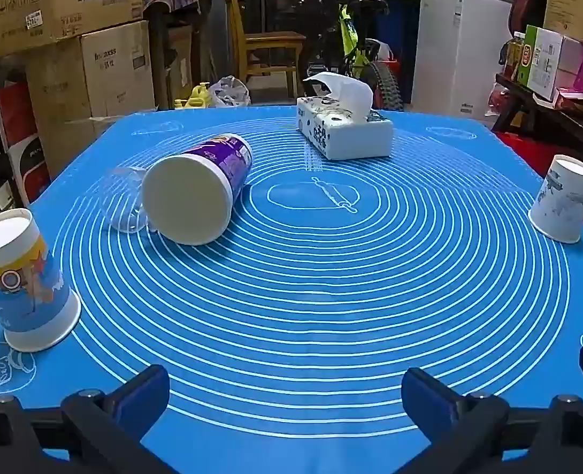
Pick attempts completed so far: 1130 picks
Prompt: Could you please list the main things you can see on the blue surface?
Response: A tissue box, a purple-and-white container on its side, a clear cup, and two other cup-like containers.

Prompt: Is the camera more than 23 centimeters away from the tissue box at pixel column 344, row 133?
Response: yes

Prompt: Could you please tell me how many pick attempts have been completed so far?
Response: 1130 picks

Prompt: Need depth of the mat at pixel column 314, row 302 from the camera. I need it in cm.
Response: 28.5 centimeters

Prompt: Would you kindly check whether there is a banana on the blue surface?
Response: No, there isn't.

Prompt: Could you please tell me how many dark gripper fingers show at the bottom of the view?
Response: There are two dark gripper fingers.

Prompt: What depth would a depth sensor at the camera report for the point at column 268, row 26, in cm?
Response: 290.2 centimeters

